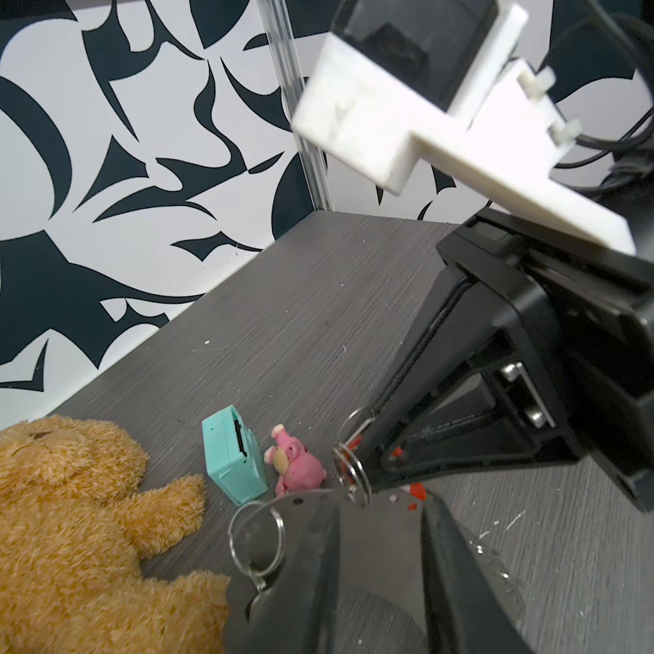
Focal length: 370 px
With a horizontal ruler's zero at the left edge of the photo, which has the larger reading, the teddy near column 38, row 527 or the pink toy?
the pink toy

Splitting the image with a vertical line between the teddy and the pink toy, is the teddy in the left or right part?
left

